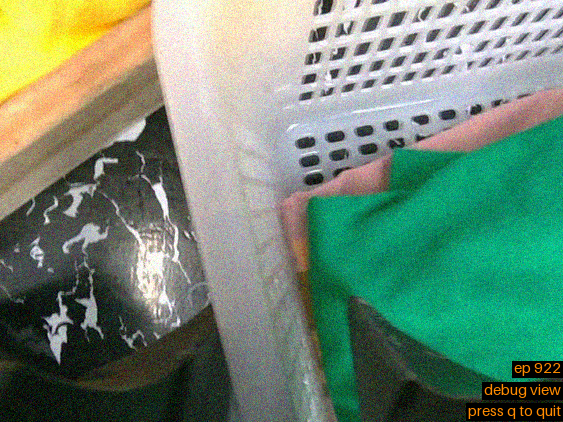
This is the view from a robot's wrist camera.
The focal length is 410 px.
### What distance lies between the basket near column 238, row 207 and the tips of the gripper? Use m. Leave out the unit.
0.058

